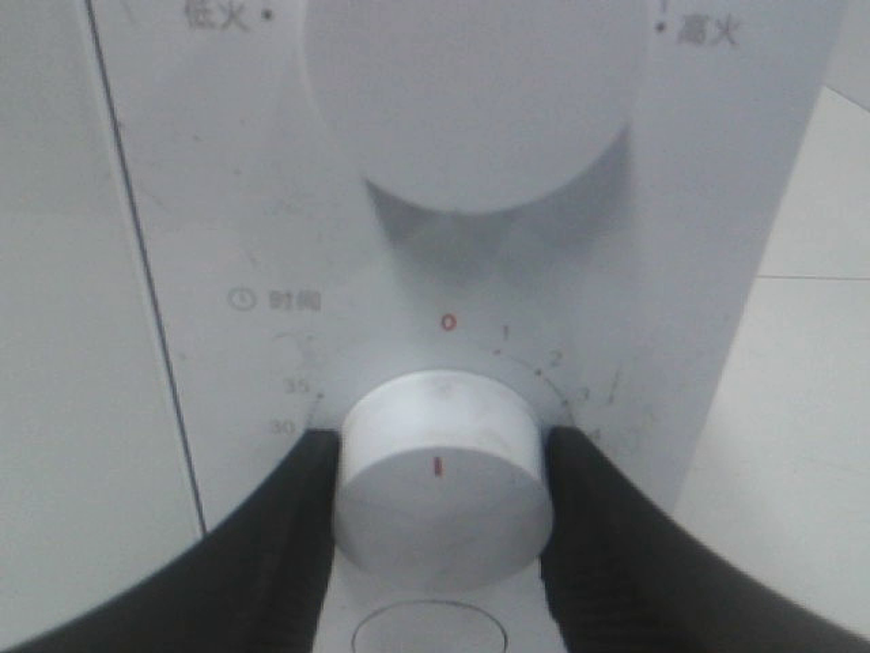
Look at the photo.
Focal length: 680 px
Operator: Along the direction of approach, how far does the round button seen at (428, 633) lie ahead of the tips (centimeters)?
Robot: In the gripper's forward direction, the gap from the tips to the round button seen at (428, 633) measures 1.7 cm.
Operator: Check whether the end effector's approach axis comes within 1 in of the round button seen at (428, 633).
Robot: No
